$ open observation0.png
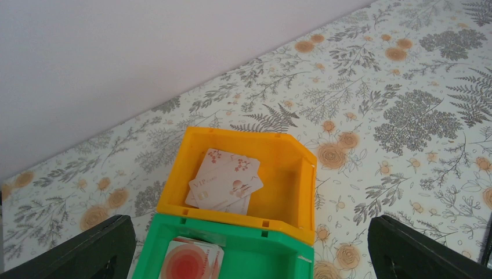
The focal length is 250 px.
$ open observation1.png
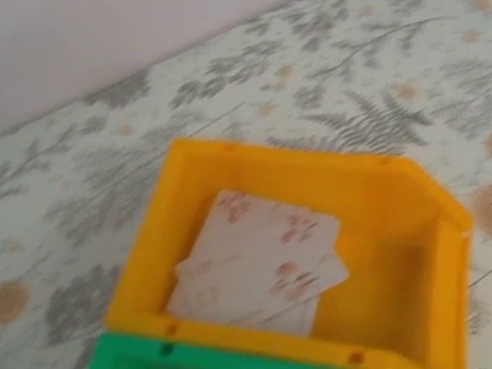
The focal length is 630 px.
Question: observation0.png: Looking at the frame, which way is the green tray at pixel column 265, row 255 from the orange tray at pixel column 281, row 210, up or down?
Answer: down

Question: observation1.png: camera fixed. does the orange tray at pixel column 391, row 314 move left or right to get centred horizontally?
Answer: left

